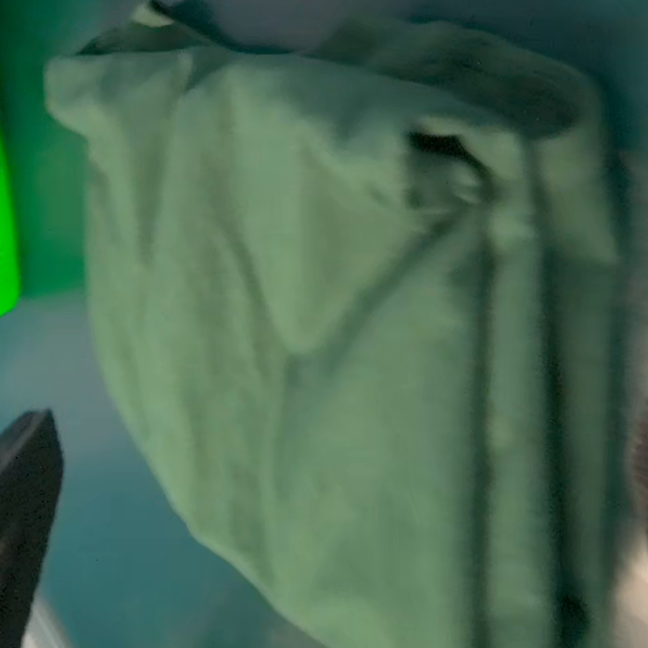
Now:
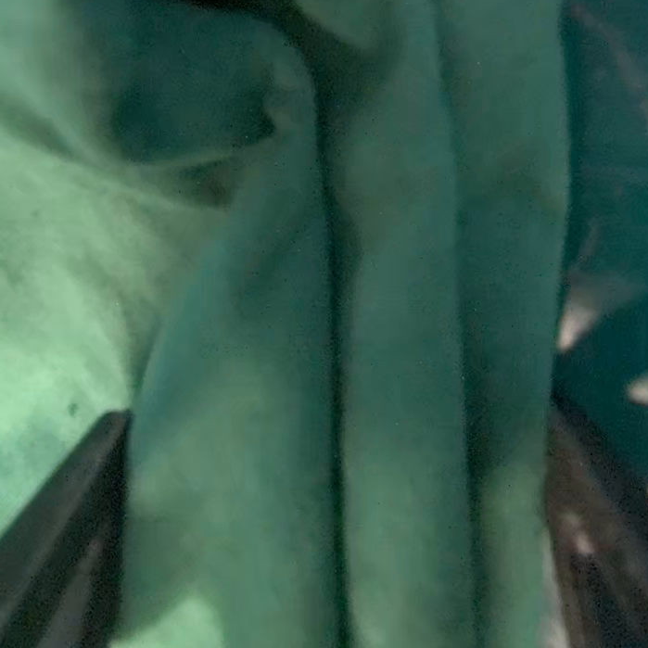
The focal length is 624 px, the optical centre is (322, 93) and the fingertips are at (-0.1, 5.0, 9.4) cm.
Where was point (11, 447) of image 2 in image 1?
[313, 353]
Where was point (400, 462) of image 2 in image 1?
[512, 359]
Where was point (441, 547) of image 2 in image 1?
[531, 402]
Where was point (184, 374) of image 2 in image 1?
[409, 309]
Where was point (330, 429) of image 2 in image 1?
[479, 340]
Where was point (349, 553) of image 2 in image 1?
[485, 402]
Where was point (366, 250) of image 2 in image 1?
[504, 266]
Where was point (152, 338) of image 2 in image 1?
[396, 289]
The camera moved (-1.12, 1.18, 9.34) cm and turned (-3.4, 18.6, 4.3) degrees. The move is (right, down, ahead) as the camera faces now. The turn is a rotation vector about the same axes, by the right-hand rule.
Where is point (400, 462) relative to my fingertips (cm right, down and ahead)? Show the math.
In image 1: (512, 359)
Lens distortion: small
Corrected for the turn = (512, 359) rotated by (3.4, -18.6, -4.3) degrees = (319, 298)
Shift in y = 298 − 462 = -164 px
Pixels from centre = 298 − 93 = 205 px
Depth = (focal length × move down − pixels from centre × move ahead) ÷ shift = (624 × 1.18 − 205 × 9.34) ÷ (-164) = (736.32 − 1914.7) ÷ (-164) = -1178.38 ÷ (-164) = 7.2 cm
Right of the camera ≈ 0.9 cm
Down from the camera ≈ 4.0 cm
From the fingertips = (right, down, depth) − fingertips = (0.9, 4.0, 7.2) − (-0.1, 5.0, 9.4) = (1.0, -1.0, -2.2) cm
If I closed now, would that point be between the fingertips? no
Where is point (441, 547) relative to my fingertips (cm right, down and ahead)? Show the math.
In image 1: (531, 402)
Lens distortion: small
Corrected for the turn = (531, 402) rotated by (3.4, -18.6, -4.3) degrees = (338, 334)
Shift in y = 334 − 547 = -213 px
Pixels from centre = 334 − 93 = 241 px
Depth = (focal length × move down − pixels from centre × move ahead) ÷ shift = (624 × 1.18 − 241 × 9.34) ÷ (-213) = (736.32 − 2250.94) ÷ (-213) = -1514.62 ÷ (-213) = 7.1 cm
Right of the camera ≈ 1.4 cm
Down from the camera ≈ 4.8 cm
From the fingertips = (right, down, depth) − fingertips = (1.4, 4.8, 7.1) − (-0.1, 5.0, 9.4) = (1.5, -0.2, -2.3) cm
If I closed now, would that point be between the fingertips? maybe
